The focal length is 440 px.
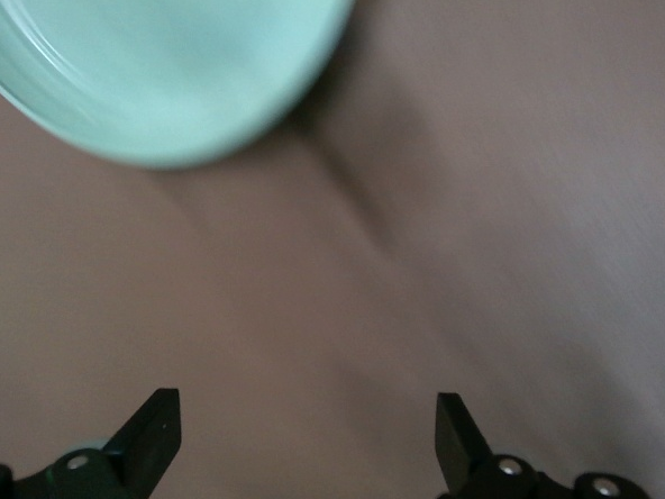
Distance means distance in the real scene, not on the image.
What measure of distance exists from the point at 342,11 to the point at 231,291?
158 millimetres

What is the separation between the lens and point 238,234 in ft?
0.772

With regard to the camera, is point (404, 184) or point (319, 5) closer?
point (319, 5)

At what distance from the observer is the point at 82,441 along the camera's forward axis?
347 millimetres

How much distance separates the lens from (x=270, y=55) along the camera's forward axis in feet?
0.588

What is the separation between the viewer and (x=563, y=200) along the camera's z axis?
19.1cm

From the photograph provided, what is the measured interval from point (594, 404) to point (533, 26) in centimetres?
19.4

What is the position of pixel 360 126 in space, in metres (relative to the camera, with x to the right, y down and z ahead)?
(0.012, -0.056, 0.197)

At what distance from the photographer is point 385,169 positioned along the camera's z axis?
202 millimetres

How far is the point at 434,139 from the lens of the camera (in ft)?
0.631

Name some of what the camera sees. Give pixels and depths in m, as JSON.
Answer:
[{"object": "plate", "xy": [175, 56], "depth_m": 0.196}]

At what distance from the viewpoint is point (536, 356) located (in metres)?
0.228

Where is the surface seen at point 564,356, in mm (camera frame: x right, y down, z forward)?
(121, 56, 225)

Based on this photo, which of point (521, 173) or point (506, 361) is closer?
point (521, 173)

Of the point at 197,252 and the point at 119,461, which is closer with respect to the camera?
the point at 119,461

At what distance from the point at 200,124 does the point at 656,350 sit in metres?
0.244

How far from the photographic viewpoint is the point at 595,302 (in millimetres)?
208

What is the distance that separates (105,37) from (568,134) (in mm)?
210
